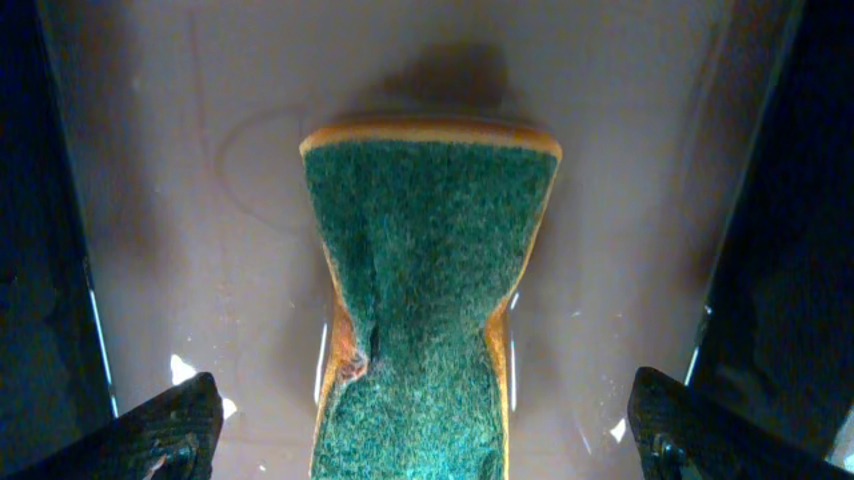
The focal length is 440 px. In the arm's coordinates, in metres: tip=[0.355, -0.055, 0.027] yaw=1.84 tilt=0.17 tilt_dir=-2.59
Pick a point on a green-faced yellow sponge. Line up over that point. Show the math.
Green-faced yellow sponge: at (429, 187)
Where the gripper would land: (425, 376)
Offset right in the picture ≈ 0.000 m
Offset up in the picture ≈ 0.046 m
Picture right, in the arm's axes = (cos(yaw), sin(yaw)) = (cos(1.84), sin(1.84)) = (-0.266, 0.964)
Picture up, in the arm's axes = (-sin(yaw), cos(yaw)) = (-0.964, -0.266)
Move = offset right * picture right + offset up * picture up = 0.000 * (-0.266, 0.964) + 0.046 * (-0.964, -0.266) = (-0.044, -0.012) m
Goal = tip + move = (0.355, -0.055) + (-0.044, -0.012) = (0.311, -0.067) m
Distance to move = sqrt((-0.044)^2 + (-0.012)^2) = 0.046 m
Lined up before the move (within 0.02 m)? 0.046 >= 0.02, so no
